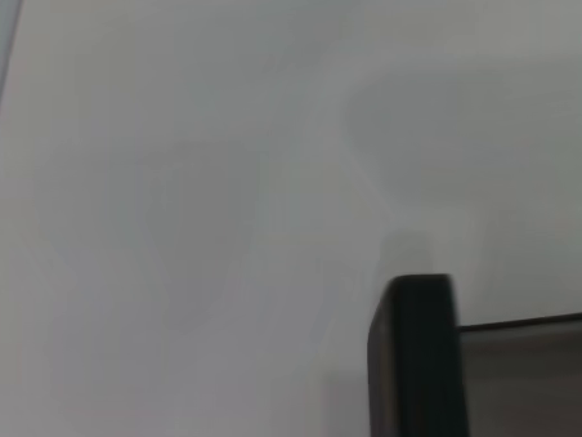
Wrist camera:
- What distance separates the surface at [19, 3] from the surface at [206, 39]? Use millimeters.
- About 133 mm apart.
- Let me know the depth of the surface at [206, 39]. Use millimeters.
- Around 378 mm.
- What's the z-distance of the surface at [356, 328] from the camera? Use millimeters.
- It's roughly 295 mm from the lens.
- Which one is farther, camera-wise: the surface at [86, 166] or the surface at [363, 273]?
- The surface at [86, 166], by depth.
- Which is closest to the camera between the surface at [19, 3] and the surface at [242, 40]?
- the surface at [242, 40]
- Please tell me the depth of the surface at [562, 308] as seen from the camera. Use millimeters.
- Maybe 266 mm.
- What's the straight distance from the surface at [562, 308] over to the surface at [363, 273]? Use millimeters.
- Looks like 71 mm.
